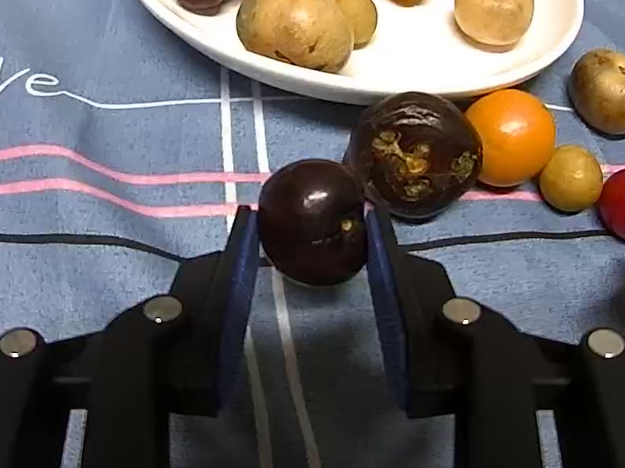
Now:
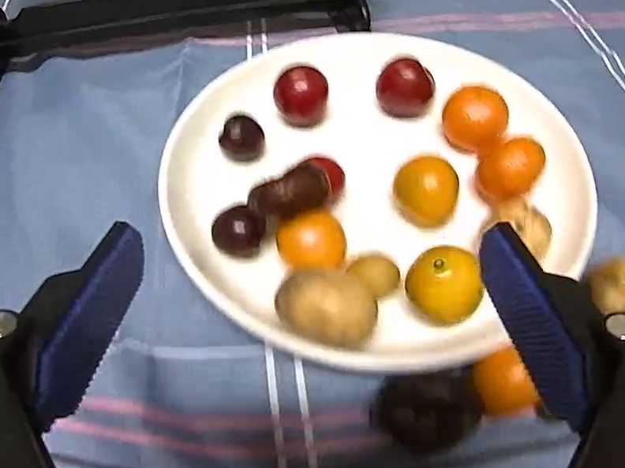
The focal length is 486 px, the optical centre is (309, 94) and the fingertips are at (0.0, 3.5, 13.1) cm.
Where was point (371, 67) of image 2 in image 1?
out of view
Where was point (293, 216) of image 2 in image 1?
out of view
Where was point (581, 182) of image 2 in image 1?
out of view
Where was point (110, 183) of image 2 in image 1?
out of view
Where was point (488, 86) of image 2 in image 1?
out of view
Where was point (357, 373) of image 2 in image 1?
[329, 104]
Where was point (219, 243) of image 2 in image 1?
out of view
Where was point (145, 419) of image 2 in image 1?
[72, 173]
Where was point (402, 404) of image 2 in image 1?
[383, 131]
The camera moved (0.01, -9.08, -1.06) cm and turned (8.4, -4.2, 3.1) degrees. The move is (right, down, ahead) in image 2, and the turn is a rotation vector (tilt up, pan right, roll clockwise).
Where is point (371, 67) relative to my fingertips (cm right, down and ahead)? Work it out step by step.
In image 1: out of view, so can't triangulate
Estimated depth ≈ 36.2 cm
Right of the camera = (x − centre x) × depth ÷ focal length = (371 − 309) × 36.2 ÷ 486 = 4.6 cm
Down from the camera = (y − centre y) × depth ÷ focal length = (67 − 94) × 36.2 ÷ 486 = -2.0 cm
Offset = (right, down, depth) − fingertips = (4.6, -2.0, 36.2) − (0.0, 3.5, 13.1) = (4.6, -5.5, 23.1) cm
Is that point where the fingertips would close? no
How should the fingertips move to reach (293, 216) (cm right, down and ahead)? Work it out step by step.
In image 1: out of view, so can't triangulate
Estimated depth ≈ 23.0 cm
Right of the camera = (x − centre x) × depth ÷ focal length = (293 − 309) × 23.0 ÷ 486 = -0.8 cm
Down from the camera = (y − centre y) × depth ÷ focal length = (216 − 94) × 23.0 ÷ 486 = 5.8 cm
Offset = (right, down, depth) − fingertips = (-0.8, 5.8, 23.0) − (0.0, 3.5, 13.1) = (-0.8, 2.3, 9.9) cm
Is that point where the fingertips would close? no
